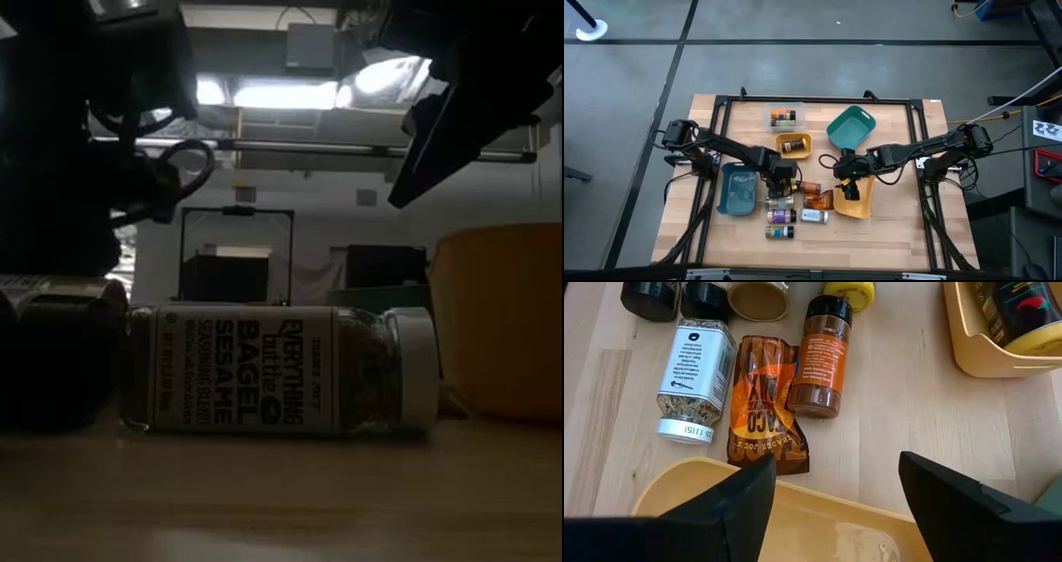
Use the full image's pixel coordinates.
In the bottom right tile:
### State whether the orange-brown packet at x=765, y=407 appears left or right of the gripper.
left

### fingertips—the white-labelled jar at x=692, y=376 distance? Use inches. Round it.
roughly 6 in

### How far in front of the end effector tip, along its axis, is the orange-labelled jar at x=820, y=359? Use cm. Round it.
roughly 12 cm

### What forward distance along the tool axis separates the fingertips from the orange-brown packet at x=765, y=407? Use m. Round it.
roughly 0.11 m

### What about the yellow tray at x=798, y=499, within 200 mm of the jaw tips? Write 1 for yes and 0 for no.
1

